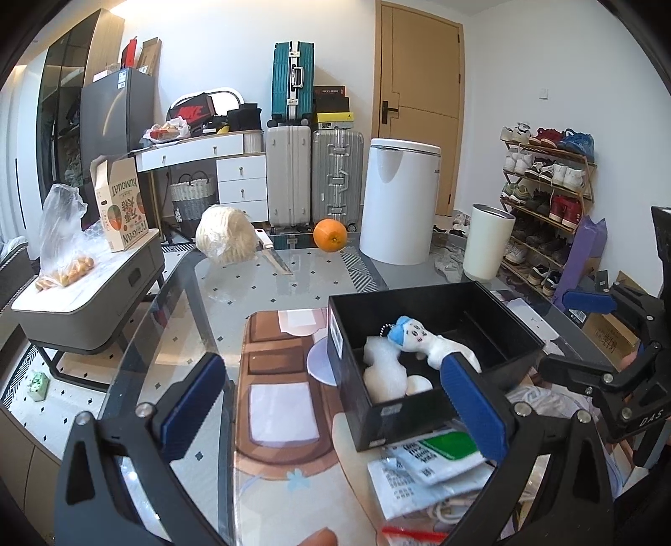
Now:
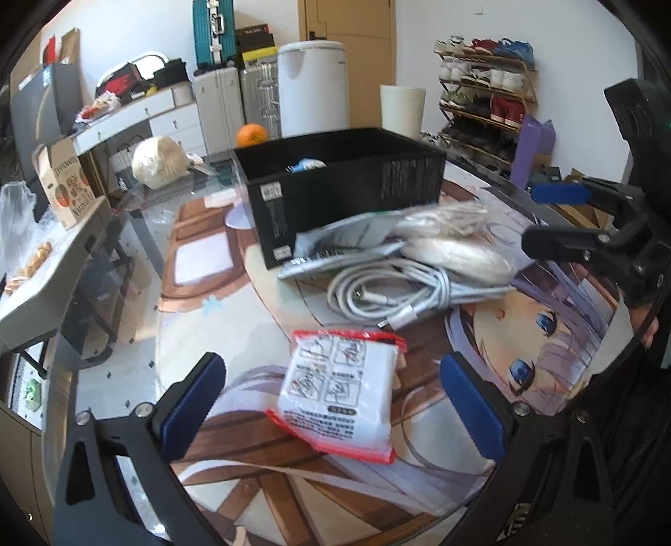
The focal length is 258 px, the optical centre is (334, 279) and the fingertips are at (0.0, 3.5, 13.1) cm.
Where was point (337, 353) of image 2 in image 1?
out of view
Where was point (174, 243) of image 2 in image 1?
[245, 376]
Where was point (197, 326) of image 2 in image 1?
[283, 500]
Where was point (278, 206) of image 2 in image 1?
[391, 418]
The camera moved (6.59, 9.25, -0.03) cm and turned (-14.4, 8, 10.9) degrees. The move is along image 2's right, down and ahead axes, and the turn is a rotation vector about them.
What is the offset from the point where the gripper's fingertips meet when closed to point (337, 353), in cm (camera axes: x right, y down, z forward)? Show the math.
In image 1: out of view, so can't triangulate
Depth ≈ 12.0 cm
Right of the camera = (x - centre x) * depth / focal length = (337 - 334) * 12.0 / 258 = 0.1 cm
Down from the camera = (y - centre y) * depth / focal length = (353 - 279) * 12.0 / 258 = 3.4 cm
From the fingertips = (right, down, depth) - fingertips = (0.1, 3.4, 12.0) - (0.0, 3.5, 13.1) = (0.1, -0.1, -1.1) cm
Between the fingers? yes
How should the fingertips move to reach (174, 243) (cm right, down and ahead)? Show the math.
In image 1: (245, 376)
Lens distortion: too large to triangulate
Depth ≈ 23.5 cm
Right of the camera ≈ -17.0 cm
Down from the camera ≈ -3.8 cm
From the fingertips = (right, down, depth) - fingertips = (-17.0, -3.8, 23.5) - (0.0, 3.5, 13.1) = (-17.0, -7.3, 10.4) cm
Between the fingers? no
